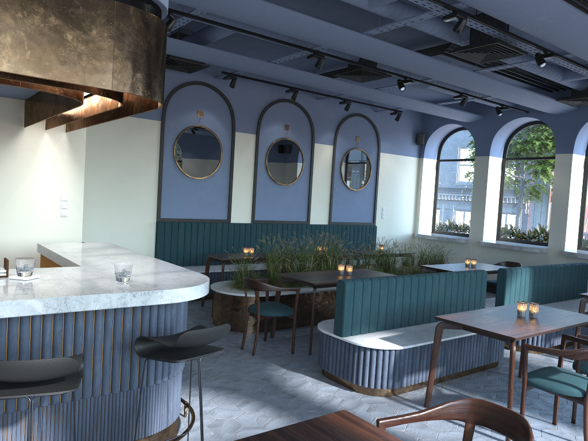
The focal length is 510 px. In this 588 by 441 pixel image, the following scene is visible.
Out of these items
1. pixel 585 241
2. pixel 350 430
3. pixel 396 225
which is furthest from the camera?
pixel 396 225

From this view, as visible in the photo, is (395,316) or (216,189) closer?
(395,316)

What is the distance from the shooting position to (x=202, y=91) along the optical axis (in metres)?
8.12

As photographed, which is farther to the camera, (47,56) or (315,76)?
(315,76)

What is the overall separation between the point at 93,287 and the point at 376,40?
4.30 m

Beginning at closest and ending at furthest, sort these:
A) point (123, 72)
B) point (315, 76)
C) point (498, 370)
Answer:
point (123, 72) → point (498, 370) → point (315, 76)

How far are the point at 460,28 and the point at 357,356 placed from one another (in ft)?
10.3

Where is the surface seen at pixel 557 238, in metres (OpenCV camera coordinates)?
(4.66, 0.31, 8.99)

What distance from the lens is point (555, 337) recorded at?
19.7 feet

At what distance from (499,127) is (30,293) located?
9.34 meters

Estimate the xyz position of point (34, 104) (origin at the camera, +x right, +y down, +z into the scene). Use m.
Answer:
(-2.44, -1.09, 4.78)

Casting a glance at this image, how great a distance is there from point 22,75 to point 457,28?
12.2ft

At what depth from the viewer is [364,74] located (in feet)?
23.8

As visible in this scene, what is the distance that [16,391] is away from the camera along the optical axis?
2102 mm

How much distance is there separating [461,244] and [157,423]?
859 cm

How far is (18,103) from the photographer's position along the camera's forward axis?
5159 millimetres

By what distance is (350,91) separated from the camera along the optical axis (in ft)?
26.8

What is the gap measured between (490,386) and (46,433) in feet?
12.4

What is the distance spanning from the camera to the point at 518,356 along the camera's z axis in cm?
578

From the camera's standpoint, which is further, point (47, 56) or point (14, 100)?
point (14, 100)

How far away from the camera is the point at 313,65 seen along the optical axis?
868 cm

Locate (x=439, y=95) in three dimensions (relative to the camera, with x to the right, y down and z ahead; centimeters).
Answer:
(299, -257, 1047)

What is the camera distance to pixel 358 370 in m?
4.36
